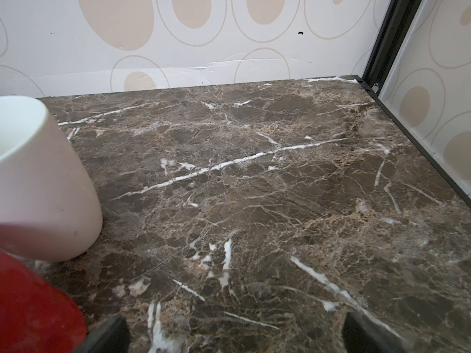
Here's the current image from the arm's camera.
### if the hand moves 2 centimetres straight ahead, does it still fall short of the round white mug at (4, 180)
Yes.

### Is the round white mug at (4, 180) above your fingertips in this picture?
Yes.

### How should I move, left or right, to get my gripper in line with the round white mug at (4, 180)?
Left.

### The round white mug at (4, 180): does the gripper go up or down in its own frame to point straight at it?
Up.

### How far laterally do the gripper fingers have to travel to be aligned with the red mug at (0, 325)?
Left: 0.099 metres.

